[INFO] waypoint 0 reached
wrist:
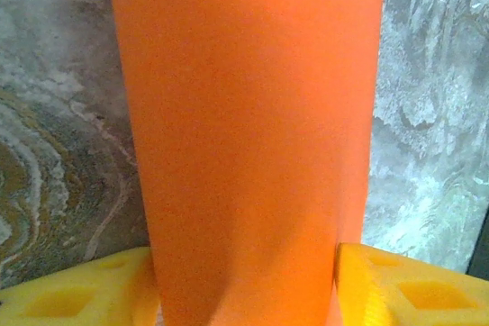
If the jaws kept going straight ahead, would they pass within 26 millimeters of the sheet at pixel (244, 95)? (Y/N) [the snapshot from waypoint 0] N
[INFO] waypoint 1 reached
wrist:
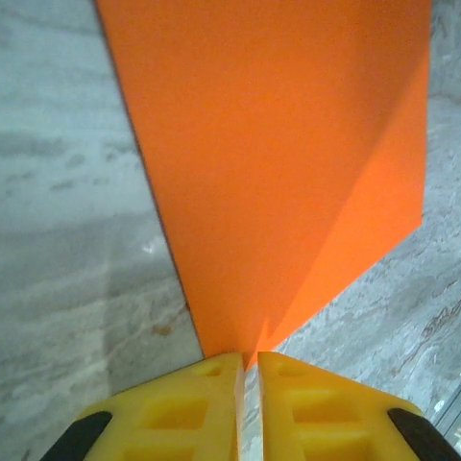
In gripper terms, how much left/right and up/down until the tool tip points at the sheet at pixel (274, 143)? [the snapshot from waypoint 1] Move 6 millimeters to the right and 54 millimeters up.
